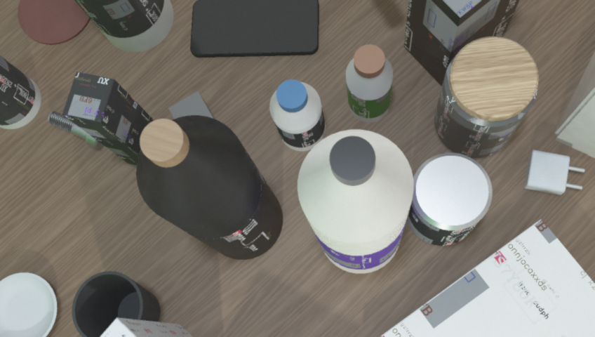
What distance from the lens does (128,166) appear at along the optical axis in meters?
0.794

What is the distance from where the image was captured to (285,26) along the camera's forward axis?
2.652 feet

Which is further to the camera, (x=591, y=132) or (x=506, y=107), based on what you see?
(x=591, y=132)

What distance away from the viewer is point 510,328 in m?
0.679

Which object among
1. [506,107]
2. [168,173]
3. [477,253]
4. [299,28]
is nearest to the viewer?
[168,173]

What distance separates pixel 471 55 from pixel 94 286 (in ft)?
1.401

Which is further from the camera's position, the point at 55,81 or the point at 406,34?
the point at 55,81

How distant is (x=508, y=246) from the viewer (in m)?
0.698

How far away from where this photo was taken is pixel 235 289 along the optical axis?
2.451 feet

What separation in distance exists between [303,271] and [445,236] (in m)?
0.162

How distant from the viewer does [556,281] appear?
26.98 inches

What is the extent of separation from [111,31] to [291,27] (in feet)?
0.669

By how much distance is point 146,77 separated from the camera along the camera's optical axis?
2.688ft

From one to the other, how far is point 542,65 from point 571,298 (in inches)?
10.22

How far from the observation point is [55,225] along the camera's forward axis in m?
0.786

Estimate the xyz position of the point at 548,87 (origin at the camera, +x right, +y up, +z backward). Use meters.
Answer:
(0.278, 0.090, -0.766)

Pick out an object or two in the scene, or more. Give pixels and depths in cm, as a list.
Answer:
- phone (255, 28): 81.2 cm
- jar (485, 96): 62.9 cm

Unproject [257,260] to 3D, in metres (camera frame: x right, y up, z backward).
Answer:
(-0.044, -0.100, -0.752)
